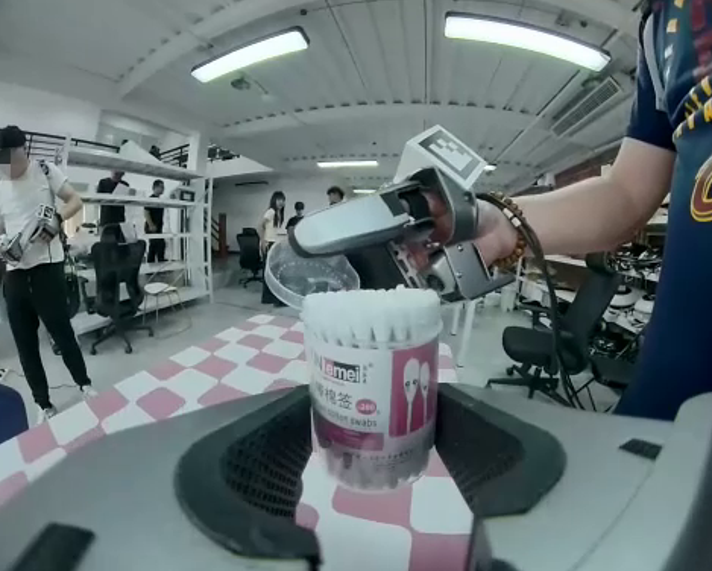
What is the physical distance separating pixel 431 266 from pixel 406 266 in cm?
3.0

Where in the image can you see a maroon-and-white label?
(369,397)

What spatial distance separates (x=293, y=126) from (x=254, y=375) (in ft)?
12.982

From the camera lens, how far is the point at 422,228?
0.600 feet

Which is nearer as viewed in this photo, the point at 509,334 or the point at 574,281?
the point at 509,334

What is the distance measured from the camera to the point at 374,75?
2040 millimetres

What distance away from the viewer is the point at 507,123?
232.1cm

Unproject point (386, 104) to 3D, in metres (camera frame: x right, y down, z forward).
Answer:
(0.381, -2.507, 2.641)

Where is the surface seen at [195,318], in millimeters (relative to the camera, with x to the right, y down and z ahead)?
(-2071, 426, 2651)

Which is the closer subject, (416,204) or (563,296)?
(416,204)

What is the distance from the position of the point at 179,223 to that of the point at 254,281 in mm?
2290

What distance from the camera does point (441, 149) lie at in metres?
0.173

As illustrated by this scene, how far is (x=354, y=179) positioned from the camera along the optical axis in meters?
5.789

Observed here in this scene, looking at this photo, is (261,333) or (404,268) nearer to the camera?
(404,268)

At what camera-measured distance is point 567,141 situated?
7.998ft

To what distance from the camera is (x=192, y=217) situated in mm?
3233

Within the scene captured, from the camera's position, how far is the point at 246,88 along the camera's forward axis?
177.5cm

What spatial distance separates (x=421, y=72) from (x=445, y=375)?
293.8cm
